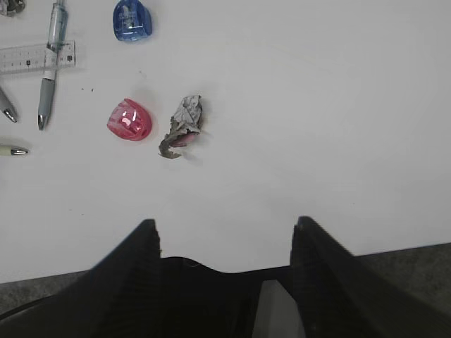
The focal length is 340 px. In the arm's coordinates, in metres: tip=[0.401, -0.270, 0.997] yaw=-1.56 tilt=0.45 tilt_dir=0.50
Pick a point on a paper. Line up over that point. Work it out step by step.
Paper: at (187, 119)
Going straight down, the gripper lands at: (269, 174)
Gap right in the picture ~ -0.081 m
Gap up in the picture ~ 0.055 m
Picture right, in the arm's axes = (cos(yaw), sin(yaw)) = (cos(-1.56), sin(-1.56)) = (0.011, -1.000)
Picture up, in the arm's axes = (-sin(yaw), cos(yaw)) = (1.000, 0.011)
Move = gap right * picture right + gap up * picture up = -0.081 * (0.011, -1.000) + 0.055 * (1.000, 0.011) = (0.054, 0.082) m
New position = tip + move = (0.401, -0.270) + (0.054, 0.082) = (0.455, -0.188) m
Length of the move = sqrt(0.054**2 + 0.082**2) = 0.098 m
Lined up before the move (within 0.02 m)? 0.098 >= 0.02, so no
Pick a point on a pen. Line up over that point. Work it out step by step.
Pen: at (58, 20)
Going straight down, the gripper lands at: (269, 174)
Gap right in the picture ~ -0.228 m
Gap up in the picture ~ 0.163 m
Picture right, in the arm's axes = (cos(yaw), sin(yaw)) = (cos(-1.56), sin(-1.56)) = (0.011, -1.000)
Picture up, in the arm's axes = (-sin(yaw), cos(yaw)) = (1.000, 0.011)
Move = gap right * picture right + gap up * picture up = -0.228 * (0.011, -1.000) + 0.163 * (1.000, 0.011) = (0.160, 0.230) m
New position = tip + move = (0.401, -0.270) + (0.160, 0.230) = (0.561, -0.040) m
Length of the move = sqrt(0.160**2 + 0.230**2) = 0.280 m
Lined up before the move (within 0.02 m)? 0.280 >= 0.02, so no
